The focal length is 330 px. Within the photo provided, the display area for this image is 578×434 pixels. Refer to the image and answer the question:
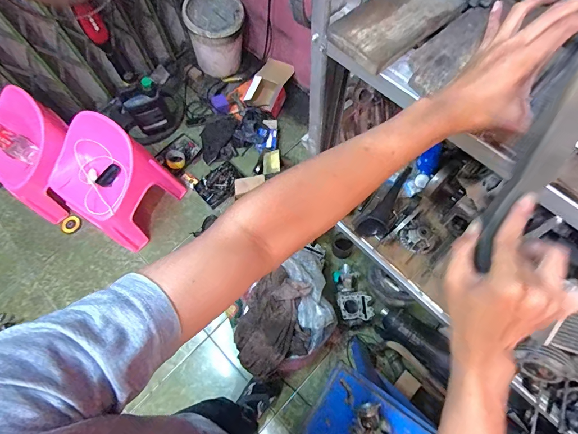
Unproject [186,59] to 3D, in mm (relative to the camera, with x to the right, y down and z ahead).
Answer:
(-619, -949, 1974)

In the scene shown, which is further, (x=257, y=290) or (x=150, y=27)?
(x=150, y=27)

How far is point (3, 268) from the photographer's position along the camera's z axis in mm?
1507

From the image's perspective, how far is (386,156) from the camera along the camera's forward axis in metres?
0.34

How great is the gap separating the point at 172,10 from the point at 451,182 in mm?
1656

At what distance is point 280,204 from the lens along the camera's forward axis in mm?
320

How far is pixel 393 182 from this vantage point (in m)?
1.00

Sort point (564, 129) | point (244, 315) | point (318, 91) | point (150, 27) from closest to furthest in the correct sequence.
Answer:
1. point (564, 129)
2. point (318, 91)
3. point (244, 315)
4. point (150, 27)

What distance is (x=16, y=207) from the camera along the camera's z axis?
5.231 ft

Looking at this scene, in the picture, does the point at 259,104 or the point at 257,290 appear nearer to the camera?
the point at 257,290

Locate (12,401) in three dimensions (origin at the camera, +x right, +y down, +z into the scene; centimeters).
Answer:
(-15.6, 10.4, 18.5)

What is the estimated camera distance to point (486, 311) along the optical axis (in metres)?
0.30

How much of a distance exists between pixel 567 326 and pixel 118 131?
153.0 centimetres

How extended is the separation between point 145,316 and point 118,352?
1.09 inches

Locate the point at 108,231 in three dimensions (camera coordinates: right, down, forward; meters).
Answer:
(-0.732, 0.058, 1.332)

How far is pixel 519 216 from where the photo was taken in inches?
11.85

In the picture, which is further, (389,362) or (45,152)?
(45,152)

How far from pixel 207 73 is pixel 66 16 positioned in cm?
60.9

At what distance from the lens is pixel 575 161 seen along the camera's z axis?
0.39 m

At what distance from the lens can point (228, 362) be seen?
129.7 centimetres

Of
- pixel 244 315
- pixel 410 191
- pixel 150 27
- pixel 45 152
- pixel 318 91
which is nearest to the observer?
pixel 318 91

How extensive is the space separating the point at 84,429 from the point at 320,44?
539 millimetres

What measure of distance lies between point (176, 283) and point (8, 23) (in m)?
1.59
